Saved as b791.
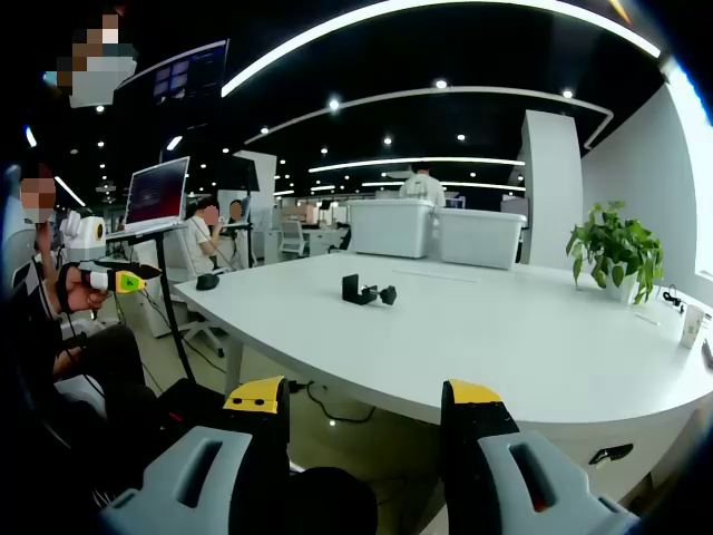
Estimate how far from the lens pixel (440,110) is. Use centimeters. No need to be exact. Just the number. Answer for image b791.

313

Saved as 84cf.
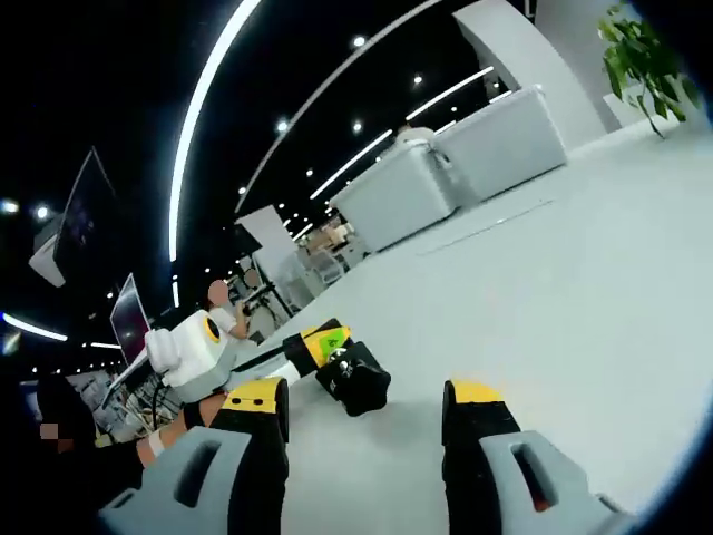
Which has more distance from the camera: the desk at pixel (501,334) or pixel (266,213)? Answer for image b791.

pixel (266,213)

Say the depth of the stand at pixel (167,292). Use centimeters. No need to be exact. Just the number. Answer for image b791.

74

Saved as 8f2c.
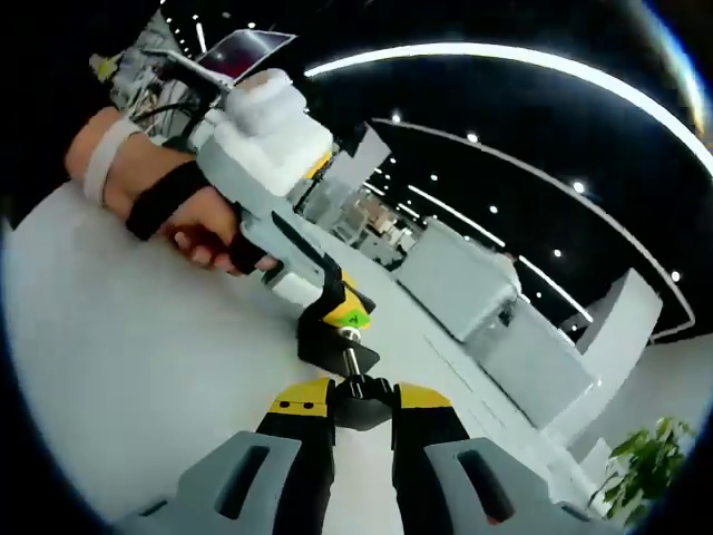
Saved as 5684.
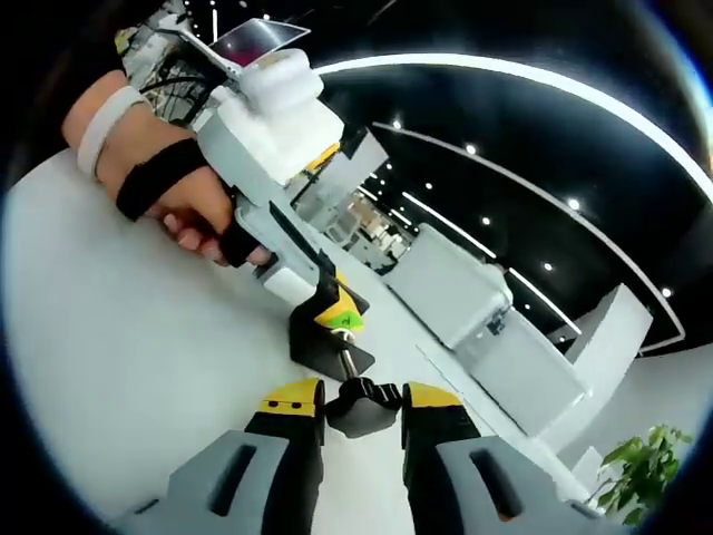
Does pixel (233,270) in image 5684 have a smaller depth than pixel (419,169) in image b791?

yes

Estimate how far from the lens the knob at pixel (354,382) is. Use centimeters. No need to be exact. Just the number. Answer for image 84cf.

13

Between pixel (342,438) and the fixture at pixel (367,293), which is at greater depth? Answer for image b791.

pixel (342,438)

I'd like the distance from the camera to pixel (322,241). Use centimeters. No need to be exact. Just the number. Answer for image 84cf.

422

